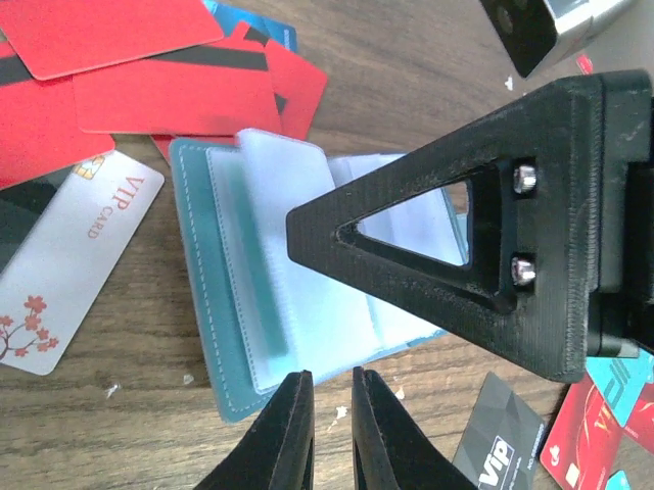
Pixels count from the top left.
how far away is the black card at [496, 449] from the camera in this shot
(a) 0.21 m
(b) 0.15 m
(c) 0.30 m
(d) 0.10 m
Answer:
(a)
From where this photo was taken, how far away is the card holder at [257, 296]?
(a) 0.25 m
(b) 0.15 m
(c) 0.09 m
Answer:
(b)
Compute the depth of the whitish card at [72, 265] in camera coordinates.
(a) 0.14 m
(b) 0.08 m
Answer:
(a)
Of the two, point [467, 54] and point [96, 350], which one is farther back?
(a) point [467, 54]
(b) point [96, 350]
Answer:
(a)
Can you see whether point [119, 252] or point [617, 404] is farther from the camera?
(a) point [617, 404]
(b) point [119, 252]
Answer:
(a)
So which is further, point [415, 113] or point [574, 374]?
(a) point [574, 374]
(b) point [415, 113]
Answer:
(b)
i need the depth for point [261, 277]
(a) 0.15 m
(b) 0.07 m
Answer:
(a)
